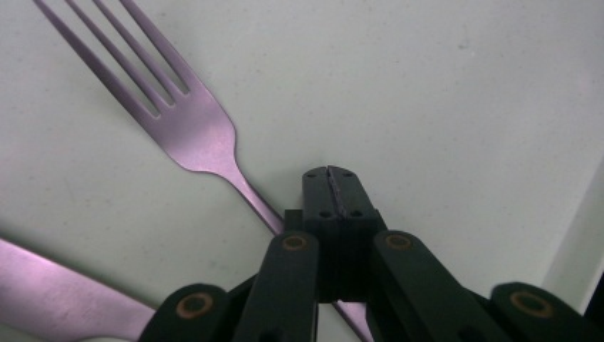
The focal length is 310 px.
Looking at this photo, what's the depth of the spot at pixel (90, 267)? 9.8 centimeters
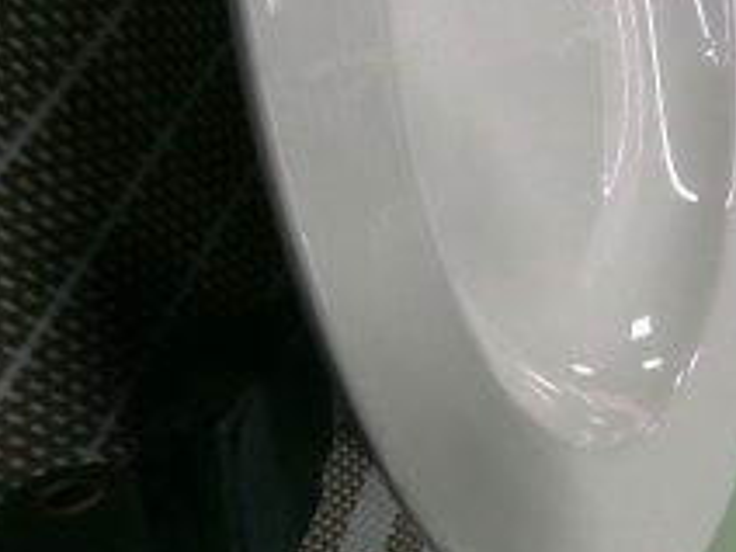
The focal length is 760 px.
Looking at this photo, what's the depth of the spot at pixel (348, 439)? 12.4 centimeters
